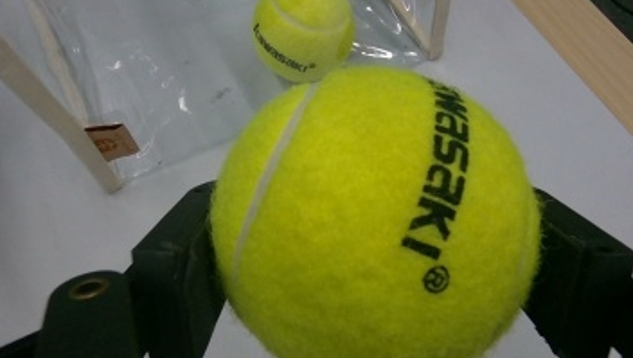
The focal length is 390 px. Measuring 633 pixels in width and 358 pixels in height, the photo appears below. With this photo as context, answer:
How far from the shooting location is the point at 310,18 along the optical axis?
0.224 m

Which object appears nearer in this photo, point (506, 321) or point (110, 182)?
point (506, 321)

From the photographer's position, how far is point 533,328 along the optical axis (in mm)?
220

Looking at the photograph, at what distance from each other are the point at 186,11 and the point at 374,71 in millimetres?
271

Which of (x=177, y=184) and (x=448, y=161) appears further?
(x=177, y=184)

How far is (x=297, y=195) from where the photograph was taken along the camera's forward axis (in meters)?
0.062

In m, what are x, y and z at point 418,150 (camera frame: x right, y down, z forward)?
(0.016, -0.005, 0.062)

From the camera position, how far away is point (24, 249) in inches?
8.84

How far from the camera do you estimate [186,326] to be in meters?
0.071

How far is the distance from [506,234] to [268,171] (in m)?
0.040

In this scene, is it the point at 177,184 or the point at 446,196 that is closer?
the point at 446,196

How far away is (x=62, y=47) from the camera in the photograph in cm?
27.9

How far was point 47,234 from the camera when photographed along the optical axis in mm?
228

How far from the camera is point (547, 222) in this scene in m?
0.080

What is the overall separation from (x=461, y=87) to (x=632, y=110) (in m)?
0.153

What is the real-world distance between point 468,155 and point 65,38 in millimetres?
313

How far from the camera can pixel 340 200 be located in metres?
0.061

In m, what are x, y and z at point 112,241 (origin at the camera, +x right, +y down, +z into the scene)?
(-0.118, 0.036, 0.228)

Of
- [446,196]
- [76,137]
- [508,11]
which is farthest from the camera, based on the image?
[508,11]

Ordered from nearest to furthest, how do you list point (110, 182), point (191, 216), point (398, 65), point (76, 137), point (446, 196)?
1. point (446, 196)
2. point (191, 216)
3. point (76, 137)
4. point (110, 182)
5. point (398, 65)

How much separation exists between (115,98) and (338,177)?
253 mm

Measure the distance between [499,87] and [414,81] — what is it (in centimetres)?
24.9

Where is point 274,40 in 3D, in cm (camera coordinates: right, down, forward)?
(-2.5, -8.2, 23.3)
